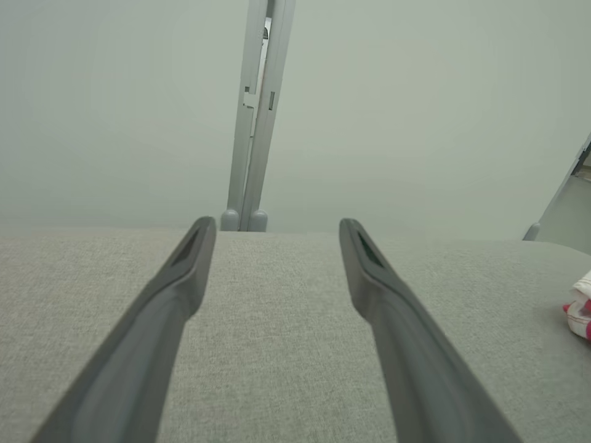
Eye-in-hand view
Tell me how far into the scene the surface at 365,37 sits, measured from the camera.
A) 3.0 inches
B) 11.4 inches
C) 22.3 inches
D) 5.8 inches
C) 22.3 inches
Calculate the distance from the surface at 24,214 to the surface at 65,73.
A) 1.5 inches
B) 5.7 inches
C) 11.3 inches
D) 2.9 inches
C) 11.3 inches
For the log: distance between the surface at 292,155 and the surface at 365,37?
A) 4.7 inches
B) 10.3 inches
B) 10.3 inches
Could you estimate how far the surface at 65,73 is from the camera?
A) 17.4 inches
B) 8.7 inches
A) 17.4 inches
What's the depth to the surface at 383,279?
A) 13.5 inches
B) 1.5 inches
C) 6.5 inches
D) 3.1 inches
D) 3.1 inches
Which is farther away in this picture, the surface at 429,286 or the surface at 292,155?
A) the surface at 429,286
B) the surface at 292,155
B) the surface at 292,155
Which one's nearer, the surface at 24,214 or the surface at 505,135?
A) the surface at 24,214
B) the surface at 505,135
A) the surface at 24,214
